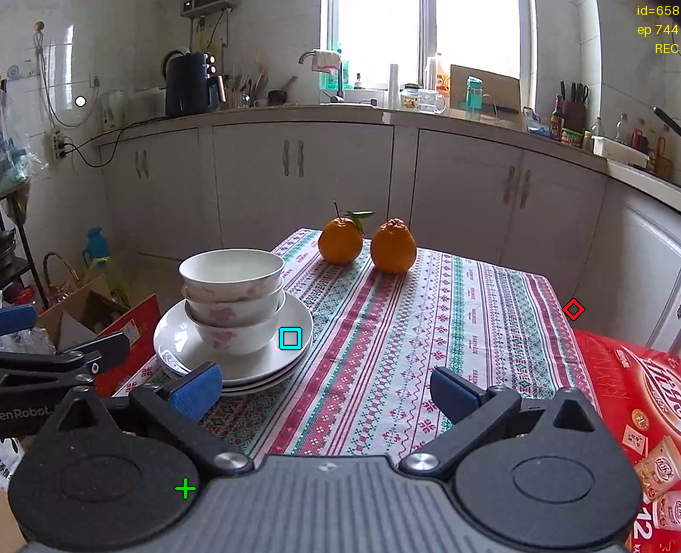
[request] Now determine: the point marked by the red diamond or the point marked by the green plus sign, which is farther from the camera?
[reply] the point marked by the red diamond
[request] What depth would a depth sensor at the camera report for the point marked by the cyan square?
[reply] I'd estimate 357 mm.
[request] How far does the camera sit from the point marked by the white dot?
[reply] Roughly 1116 mm.
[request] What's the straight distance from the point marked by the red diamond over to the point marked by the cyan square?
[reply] Looks like 1248 mm.
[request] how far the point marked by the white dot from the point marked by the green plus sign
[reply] My estimate is 1992 mm.
